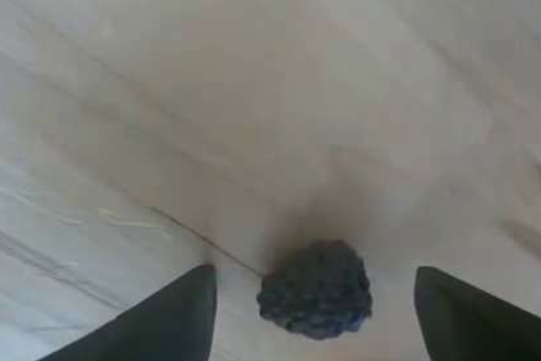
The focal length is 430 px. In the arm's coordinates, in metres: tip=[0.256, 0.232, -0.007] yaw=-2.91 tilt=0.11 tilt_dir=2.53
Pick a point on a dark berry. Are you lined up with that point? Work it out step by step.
Dark berry: at (314, 290)
Going straight down, the gripper lands at: (325, 284)
Error right in the image ≈ -0.004 m
Error up in the image ≈ 0.005 m
Image right, in the arm's axes = (cos(yaw), sin(yaw)) = (cos(-2.91), sin(-2.91)) = (-0.973, -0.230)
Image up, in the arm's axes = (-sin(yaw), cos(yaw)) = (0.230, -0.973)
Move = error right × image right + error up × image up = -0.004 × (-0.973, -0.230) + 0.005 × (0.230, -0.973) = (0.005, -0.004) m
Goal = tip + move = (0.256, 0.232) + (0.005, -0.004) = (0.261, 0.228) m
Length of the move = √(0.005² + (-0.004)²) = 0.006 m
Lined up (within 0.02 m)? 0.006 < 0.02, so yes
